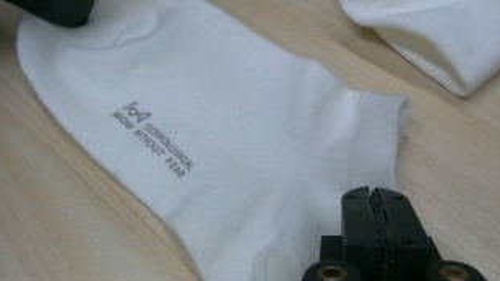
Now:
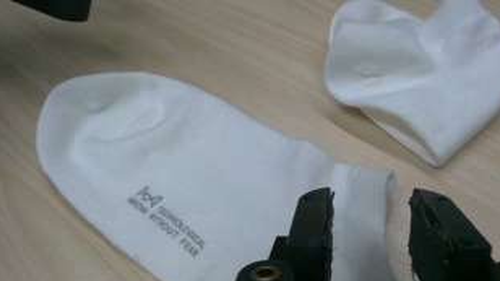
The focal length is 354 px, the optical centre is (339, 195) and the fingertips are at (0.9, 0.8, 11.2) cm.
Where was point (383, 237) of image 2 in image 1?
[394, 168]
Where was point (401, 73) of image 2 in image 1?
out of view
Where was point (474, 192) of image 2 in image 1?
out of view
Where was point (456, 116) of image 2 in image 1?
[489, 38]
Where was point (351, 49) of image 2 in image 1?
out of view
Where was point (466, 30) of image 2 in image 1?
out of view
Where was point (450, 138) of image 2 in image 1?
[481, 63]
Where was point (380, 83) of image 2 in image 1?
[402, 3]
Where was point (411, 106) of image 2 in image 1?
[438, 25]
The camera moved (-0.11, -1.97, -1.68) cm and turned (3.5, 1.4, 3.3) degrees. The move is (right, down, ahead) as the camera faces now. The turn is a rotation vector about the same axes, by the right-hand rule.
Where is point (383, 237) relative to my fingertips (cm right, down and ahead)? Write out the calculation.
Match in image 1: (394, 168)
Lens distortion: small
Without the rotation = (394, 168) rotated by (-3.5, -1.4, -3.3) degrees = (384, 187)
Parallax in y = 187 - 237 = -50 px
Pixels from centre = 187 - 195 = -8 px
Depth = (focal length · move down - pixels from centre · move ahead) / parallax = (354 · (-1.97) - (-8) · (-1.68)) / (-50) = (-697.38 - 13.44) / (-50) = -710.82 / (-50) = 14.2 cm
Right of the camera = (x - centre x) · depth / focal length = (383 - 339) · 14.2 / 354 = 1.8 cm
Down from the camera = (y - centre y) · depth / focal length = (237 - 195) · 14.2 / 354 = 1.7 cm
From the fingertips = (right, down, depth) - fingertips = (1.8, 1.7, 14.2) - (0.9, 0.8, 11.2) = (0.9, 0.9, 3.0) cm
Would the fingertips close on that exact spot? no
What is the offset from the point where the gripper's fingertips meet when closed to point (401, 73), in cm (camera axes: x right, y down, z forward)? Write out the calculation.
Match in image 1: out of view, so can't triangulate
Estimated depth ≈ 16.7 cm
Right of the camera = (x - centre x) · depth / focal length = (401 - 339) · 16.7 / 354 = 2.9 cm
Down from the camera = (y - centre y) · depth / focal length = (73 - 195) · 16.7 / 354 = -5.8 cm
From the fingertips = (right, down, depth) - fingertips = (2.9, -5.8, 16.7) - (0.9, 0.8, 11.2) = (2.0, -6.6, 5.5) cm
Would the fingertips close on that exact spot? no
